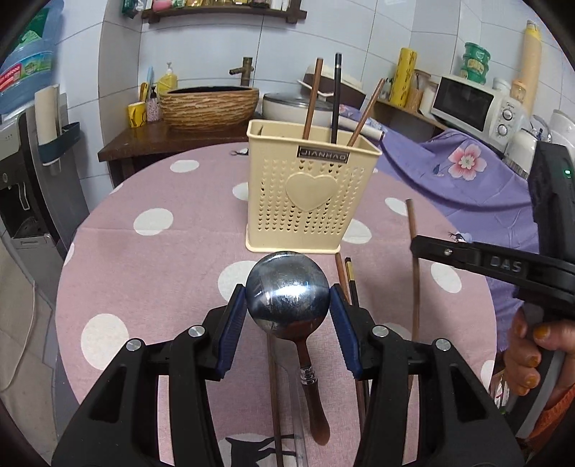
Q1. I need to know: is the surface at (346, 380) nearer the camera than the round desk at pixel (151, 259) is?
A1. yes

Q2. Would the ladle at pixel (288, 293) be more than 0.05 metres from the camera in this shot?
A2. yes

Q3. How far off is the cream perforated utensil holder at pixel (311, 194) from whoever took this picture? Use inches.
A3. 9.4 inches

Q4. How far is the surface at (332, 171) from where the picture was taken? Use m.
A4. 0.221 metres

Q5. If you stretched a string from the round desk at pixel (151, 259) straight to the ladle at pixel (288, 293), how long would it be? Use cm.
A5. 23.0 centimetres

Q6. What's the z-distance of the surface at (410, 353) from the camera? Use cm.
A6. 6.5 centimetres

